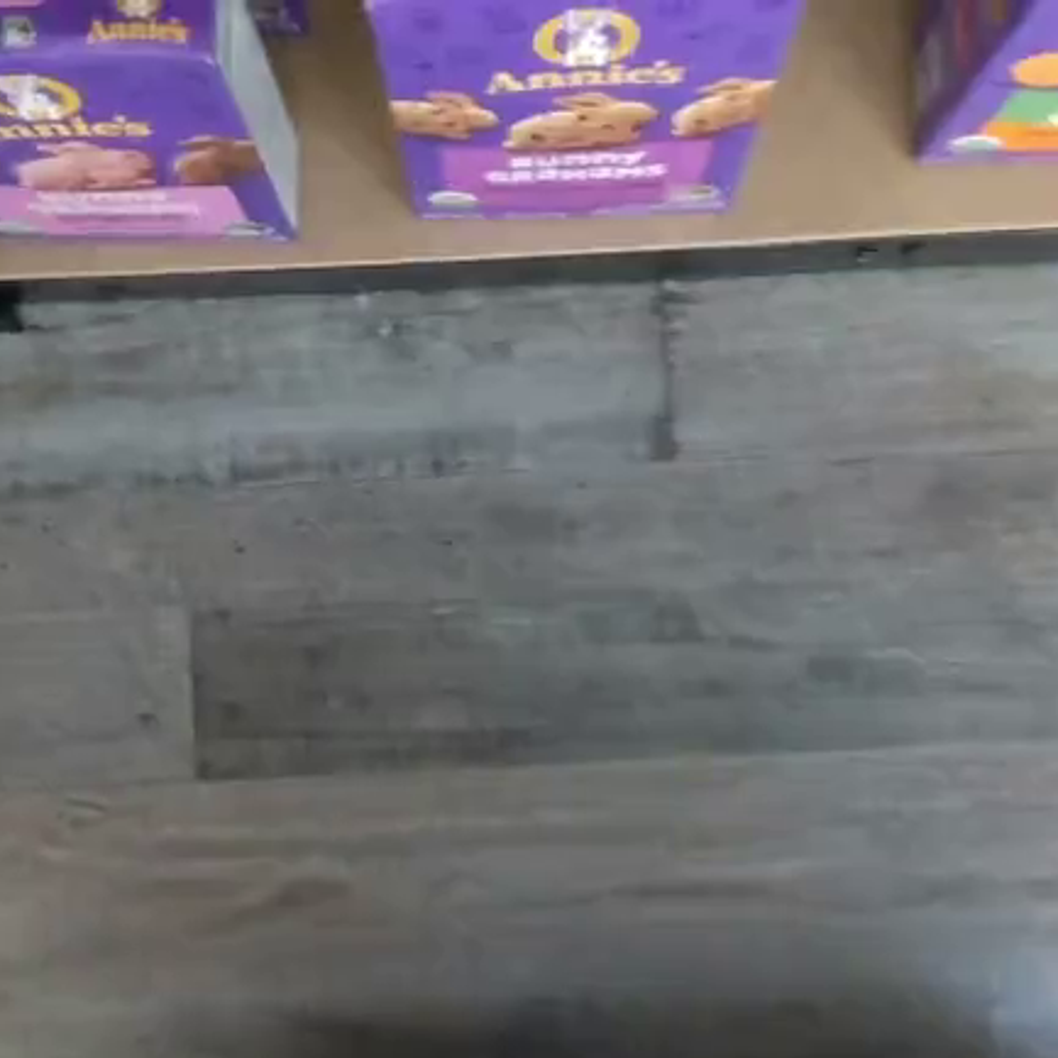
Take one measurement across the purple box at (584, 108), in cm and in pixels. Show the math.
Physical size ~ 13.7 cm
Edges: (392, 108), (766, 108)
Apparent size = 766 - 392 = 374 px
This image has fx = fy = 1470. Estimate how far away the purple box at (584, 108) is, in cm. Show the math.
Depth = focal length * physical size / apparent size = 1470 * 13.7 / 374 = 53.8 cm
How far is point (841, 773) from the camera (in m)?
0.689
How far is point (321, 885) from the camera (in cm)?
70.4
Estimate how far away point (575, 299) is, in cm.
72.1
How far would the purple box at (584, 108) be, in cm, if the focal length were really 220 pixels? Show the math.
Depth = focal length * physical size / apparent size = 220 * 13.7 / 374 = 8.1 cm
